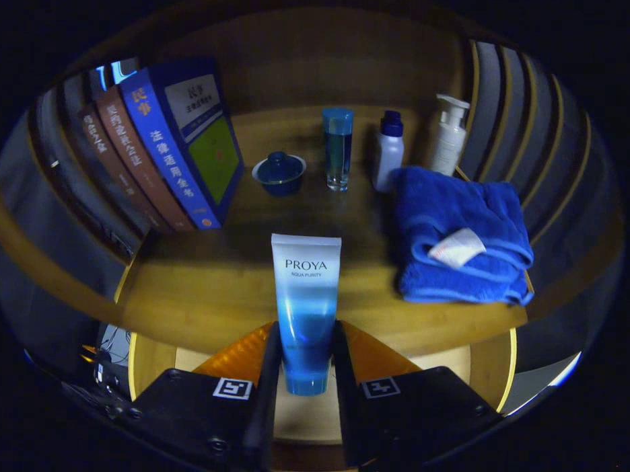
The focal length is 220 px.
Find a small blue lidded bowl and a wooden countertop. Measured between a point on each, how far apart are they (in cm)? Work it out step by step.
Small blue lidded bowl: pixel (278, 171), depth ≈ 25.1 cm
Wooden countertop: pixel (196, 284), depth ≈ 21.3 cm
Offset across the image ≈ 17.1 cm
Depth offset = 25.1 − 21.3 = 3.8 cm
Distance = √(offset across the image² + depth offset²) = √(17.1² + 3.8²) = 17.5 cm
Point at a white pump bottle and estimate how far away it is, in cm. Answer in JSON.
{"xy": [449, 134], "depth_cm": 19.7}
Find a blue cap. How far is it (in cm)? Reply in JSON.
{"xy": [392, 126], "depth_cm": 18.6}
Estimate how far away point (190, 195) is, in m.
0.214
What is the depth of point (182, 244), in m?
0.251
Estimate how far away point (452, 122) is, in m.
0.181
